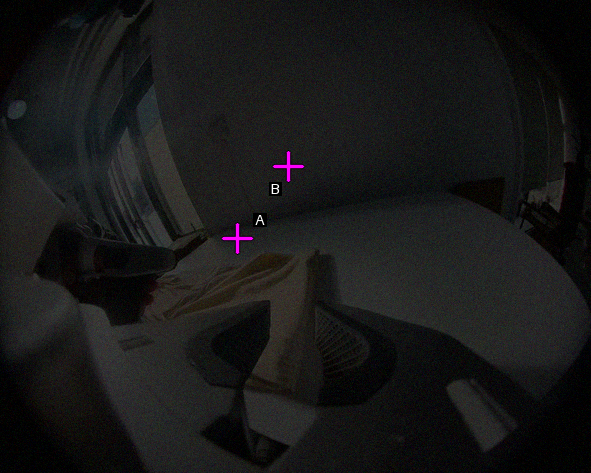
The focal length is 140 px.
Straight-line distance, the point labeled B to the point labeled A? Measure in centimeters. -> 38.8 cm.
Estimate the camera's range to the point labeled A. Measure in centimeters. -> 59.2 cm.
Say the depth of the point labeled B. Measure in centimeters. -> 58.0 cm.
